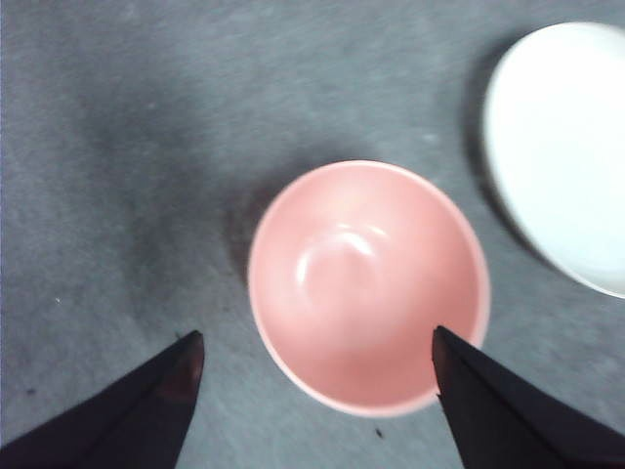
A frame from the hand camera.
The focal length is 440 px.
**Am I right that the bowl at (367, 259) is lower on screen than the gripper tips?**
no

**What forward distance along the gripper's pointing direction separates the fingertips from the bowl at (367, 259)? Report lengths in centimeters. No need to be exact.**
approx. 14 centimeters

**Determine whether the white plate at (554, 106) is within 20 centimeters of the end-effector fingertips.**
no

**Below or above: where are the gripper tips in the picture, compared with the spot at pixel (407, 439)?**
above

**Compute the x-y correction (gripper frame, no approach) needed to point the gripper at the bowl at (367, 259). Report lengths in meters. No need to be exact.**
0.03 meters to the right, 0.04 meters down

